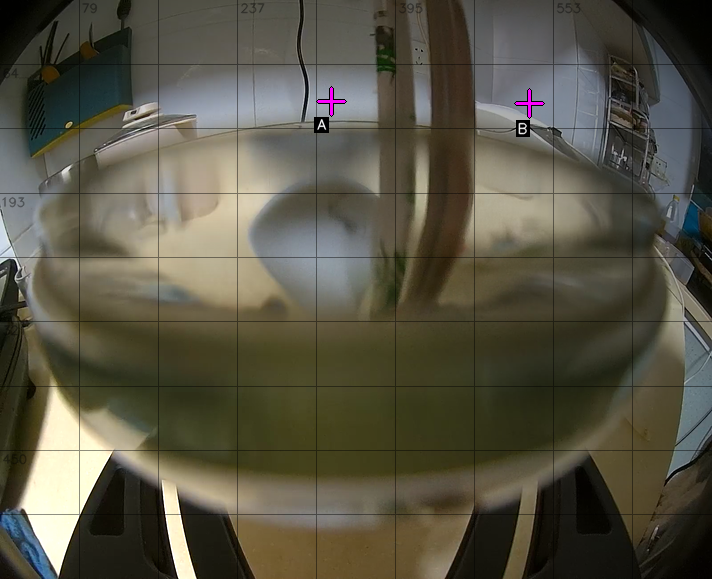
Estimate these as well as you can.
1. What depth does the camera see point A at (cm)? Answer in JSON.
{"value_cm": 44.4}
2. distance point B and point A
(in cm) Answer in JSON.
{"value_cm": 54.6}
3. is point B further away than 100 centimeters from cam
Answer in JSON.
{"value": false}
